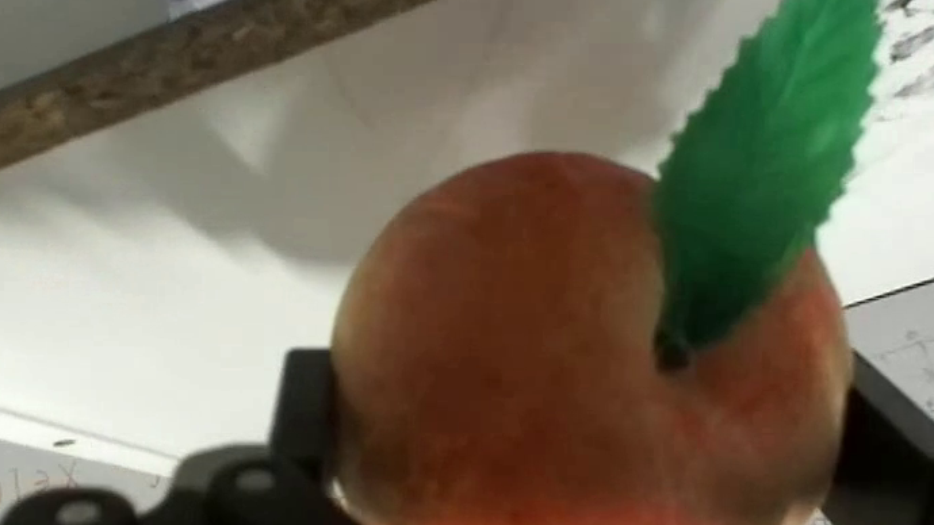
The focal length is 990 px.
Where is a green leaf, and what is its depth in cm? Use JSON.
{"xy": [757, 165], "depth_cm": 11.6}
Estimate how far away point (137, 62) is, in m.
0.14
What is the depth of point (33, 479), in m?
1.54
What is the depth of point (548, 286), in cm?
12.8
